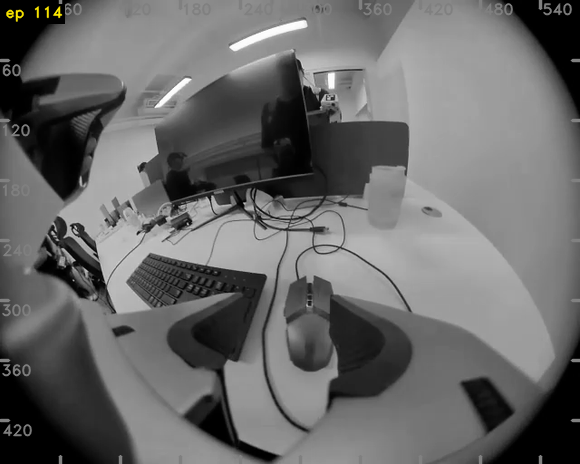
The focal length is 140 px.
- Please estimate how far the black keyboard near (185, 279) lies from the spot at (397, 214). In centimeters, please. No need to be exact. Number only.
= 46
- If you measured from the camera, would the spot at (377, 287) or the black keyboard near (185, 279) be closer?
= spot at (377, 287)
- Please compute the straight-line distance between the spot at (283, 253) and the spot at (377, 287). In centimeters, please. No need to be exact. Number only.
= 18
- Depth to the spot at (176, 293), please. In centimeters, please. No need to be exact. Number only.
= 19
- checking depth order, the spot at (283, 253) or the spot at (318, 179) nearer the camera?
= spot at (283, 253)
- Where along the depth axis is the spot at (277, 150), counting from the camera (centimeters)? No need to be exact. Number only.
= 32
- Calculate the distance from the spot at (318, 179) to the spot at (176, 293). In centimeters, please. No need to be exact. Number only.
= 49
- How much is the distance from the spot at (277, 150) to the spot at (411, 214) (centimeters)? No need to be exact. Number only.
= 41
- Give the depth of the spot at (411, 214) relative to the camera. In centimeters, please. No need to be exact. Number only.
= 31
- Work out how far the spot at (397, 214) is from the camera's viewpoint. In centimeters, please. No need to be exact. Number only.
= 26
